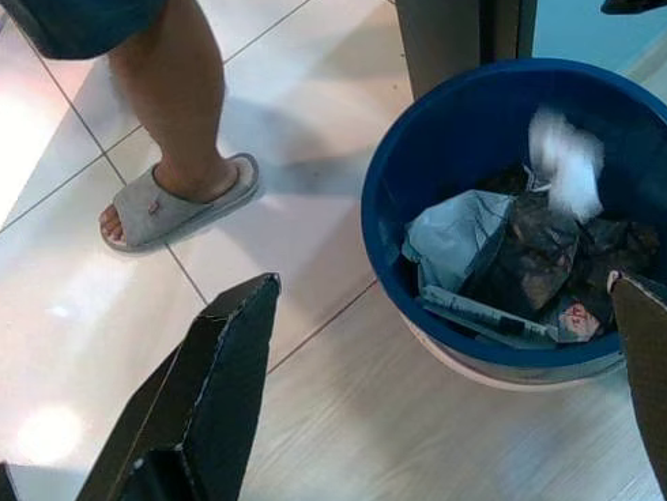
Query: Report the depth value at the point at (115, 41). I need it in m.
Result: Approximately 0.457 metres
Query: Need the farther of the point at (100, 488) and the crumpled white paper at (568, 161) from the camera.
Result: The crumpled white paper at (568, 161)
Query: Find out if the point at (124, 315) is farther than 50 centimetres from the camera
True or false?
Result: True
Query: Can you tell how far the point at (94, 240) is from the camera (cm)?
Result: Approximately 87.2 centimetres
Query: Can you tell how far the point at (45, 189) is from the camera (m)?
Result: Approximately 0.938 metres
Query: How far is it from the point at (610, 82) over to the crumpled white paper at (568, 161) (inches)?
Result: Approximately 3.8 inches
